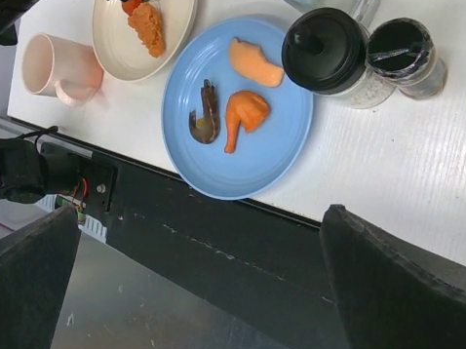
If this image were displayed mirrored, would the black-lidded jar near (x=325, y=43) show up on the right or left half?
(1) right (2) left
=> 2
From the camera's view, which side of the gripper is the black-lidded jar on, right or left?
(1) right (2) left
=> 1
